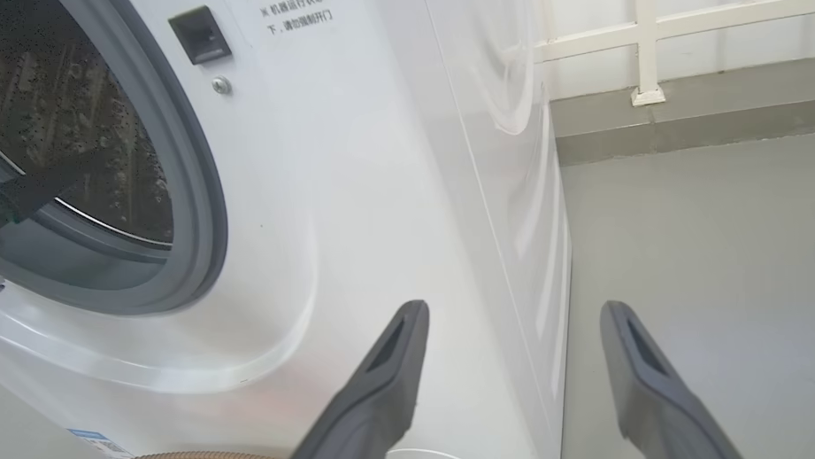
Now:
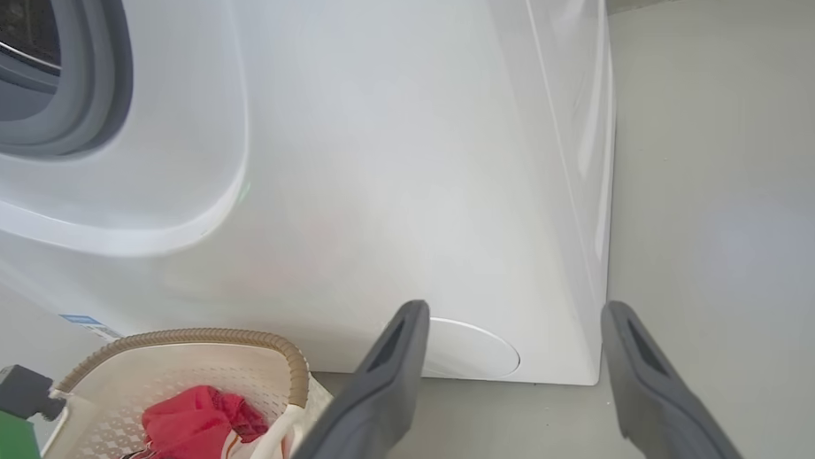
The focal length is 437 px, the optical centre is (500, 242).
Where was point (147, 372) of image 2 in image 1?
out of view
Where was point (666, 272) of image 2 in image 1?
[611, 401]
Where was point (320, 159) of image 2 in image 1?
[354, 344]
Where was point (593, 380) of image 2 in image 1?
out of view
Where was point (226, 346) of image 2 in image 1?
out of view
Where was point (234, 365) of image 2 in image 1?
out of view
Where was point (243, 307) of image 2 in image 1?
[256, 434]
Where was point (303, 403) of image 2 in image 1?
out of view
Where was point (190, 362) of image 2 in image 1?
out of view
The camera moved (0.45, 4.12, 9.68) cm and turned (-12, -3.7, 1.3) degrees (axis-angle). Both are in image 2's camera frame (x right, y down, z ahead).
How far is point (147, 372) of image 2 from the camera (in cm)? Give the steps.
Match in image 1: out of view, so can't triangulate
Depth: about 37.4 cm
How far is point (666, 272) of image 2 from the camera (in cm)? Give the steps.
Match in image 1: (611, 401)
Lens distortion: small
With the camera's turn undone = (611, 401) rotated by (12, 3.7, -1.3) degrees = (638, 303)
Disparity in y = 303 - 272 = 31 px
Pixels from centre = 303 - 242 = 61 px
Depth = (focal length * move down - pixels from centre * move ahead) / disparity = (437 * 4.12 - 61 * 9.68) / 31 = (1800.44 - 590.48) / 31 = 1209.96 / 31 = 39.0 cm
